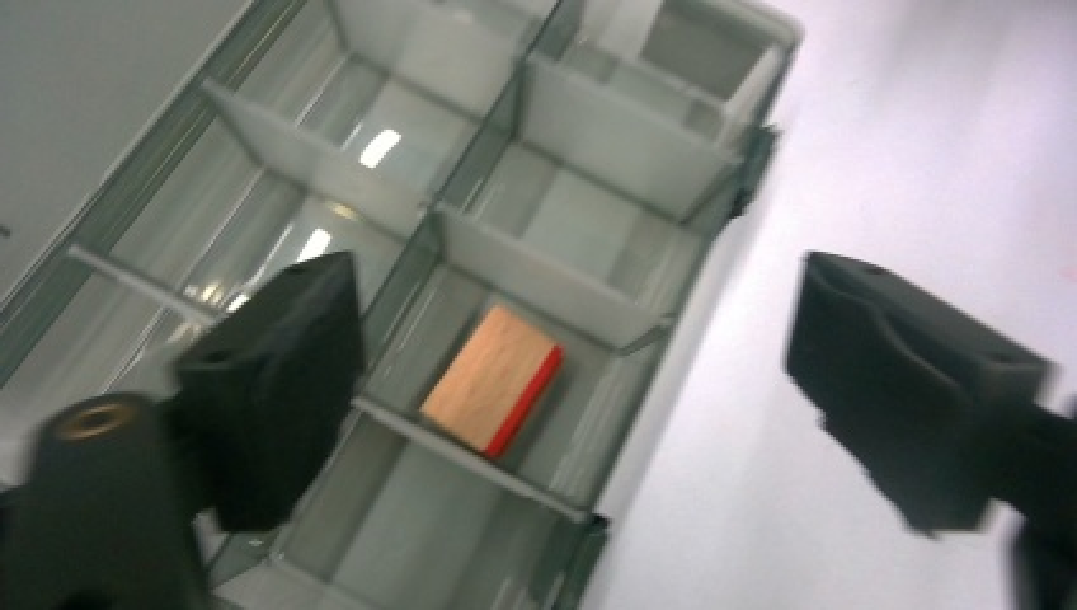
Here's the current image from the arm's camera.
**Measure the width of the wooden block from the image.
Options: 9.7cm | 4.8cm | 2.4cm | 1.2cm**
2.4cm

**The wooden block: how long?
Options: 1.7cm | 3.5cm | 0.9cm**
3.5cm

